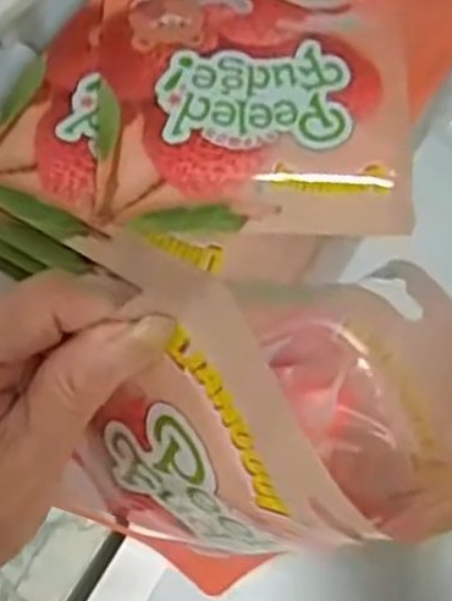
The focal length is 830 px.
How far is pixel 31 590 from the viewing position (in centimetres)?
39.1

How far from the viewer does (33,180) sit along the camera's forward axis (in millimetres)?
432

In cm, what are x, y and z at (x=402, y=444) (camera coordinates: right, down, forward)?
(5.4, 4.4, 25.4)

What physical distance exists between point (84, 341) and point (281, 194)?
0.733ft

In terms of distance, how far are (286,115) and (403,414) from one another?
22.8 cm

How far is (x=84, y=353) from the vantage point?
0.216m

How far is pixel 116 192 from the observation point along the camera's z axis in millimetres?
419

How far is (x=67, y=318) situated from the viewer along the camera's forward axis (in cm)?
21.5

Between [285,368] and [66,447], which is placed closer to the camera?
[66,447]

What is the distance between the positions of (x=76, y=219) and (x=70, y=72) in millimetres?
83

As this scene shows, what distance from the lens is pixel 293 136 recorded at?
0.436m

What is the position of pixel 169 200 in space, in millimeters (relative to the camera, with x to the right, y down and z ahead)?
(-29, -48, 419)

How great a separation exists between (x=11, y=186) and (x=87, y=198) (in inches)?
1.67

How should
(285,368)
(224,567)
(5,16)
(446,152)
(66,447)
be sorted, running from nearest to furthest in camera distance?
(66,447)
(285,368)
(224,567)
(5,16)
(446,152)

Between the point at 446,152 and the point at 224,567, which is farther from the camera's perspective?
the point at 446,152

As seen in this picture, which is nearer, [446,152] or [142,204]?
[142,204]

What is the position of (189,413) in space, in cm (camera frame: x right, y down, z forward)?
(-1.0, 3.0, 22.1)

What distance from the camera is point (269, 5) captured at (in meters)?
0.469

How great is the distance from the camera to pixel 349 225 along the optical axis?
0.418 m

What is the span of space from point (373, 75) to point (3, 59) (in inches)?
8.45

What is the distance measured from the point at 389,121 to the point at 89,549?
0.862 ft

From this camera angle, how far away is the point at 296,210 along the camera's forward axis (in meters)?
0.418

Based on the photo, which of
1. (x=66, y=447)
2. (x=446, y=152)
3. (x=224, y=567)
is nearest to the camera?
(x=66, y=447)
